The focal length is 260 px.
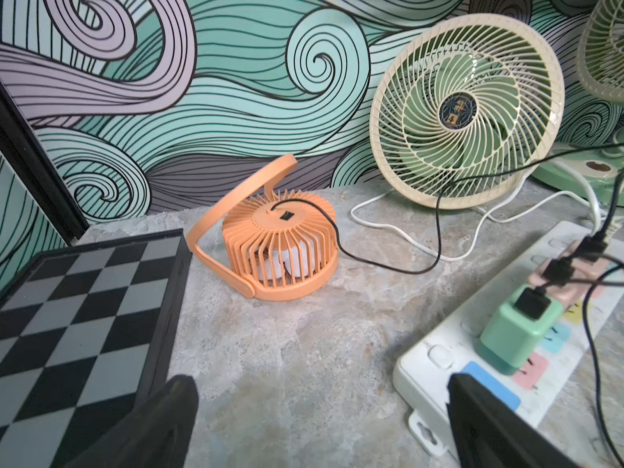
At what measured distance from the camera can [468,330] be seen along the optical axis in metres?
0.198

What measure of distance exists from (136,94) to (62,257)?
0.784 ft

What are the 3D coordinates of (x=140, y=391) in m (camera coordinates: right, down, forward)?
(-0.115, 0.099, 0.179)

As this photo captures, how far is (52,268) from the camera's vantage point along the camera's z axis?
283 millimetres

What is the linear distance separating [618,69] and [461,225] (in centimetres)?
31.6

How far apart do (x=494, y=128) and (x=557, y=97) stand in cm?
7.0

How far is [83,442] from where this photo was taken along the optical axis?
155 mm

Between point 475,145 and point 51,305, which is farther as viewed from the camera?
point 475,145

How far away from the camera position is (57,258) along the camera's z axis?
0.296 meters

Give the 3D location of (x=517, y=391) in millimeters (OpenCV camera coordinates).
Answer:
(133, 95, 163)

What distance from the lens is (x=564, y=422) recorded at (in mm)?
173

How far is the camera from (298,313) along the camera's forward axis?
25.9 centimetres

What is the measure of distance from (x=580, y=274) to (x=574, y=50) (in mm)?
577

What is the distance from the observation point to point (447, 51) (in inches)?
13.79

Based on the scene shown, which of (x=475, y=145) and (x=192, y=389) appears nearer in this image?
(x=192, y=389)

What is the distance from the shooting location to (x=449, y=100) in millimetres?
353

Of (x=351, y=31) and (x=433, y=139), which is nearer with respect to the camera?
(x=433, y=139)

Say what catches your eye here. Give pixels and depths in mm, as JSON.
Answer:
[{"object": "pink adapter", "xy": [570, 294], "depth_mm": 163}, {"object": "green adapter", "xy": [517, 328], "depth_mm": 152}]
